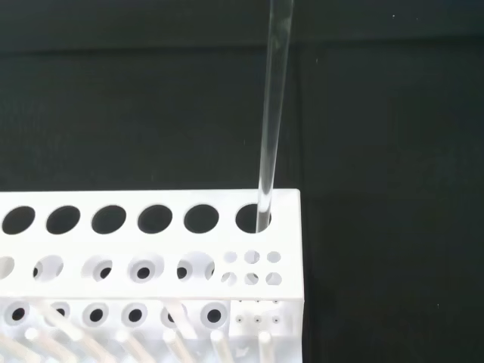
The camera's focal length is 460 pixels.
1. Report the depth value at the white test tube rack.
About 13.9 in.
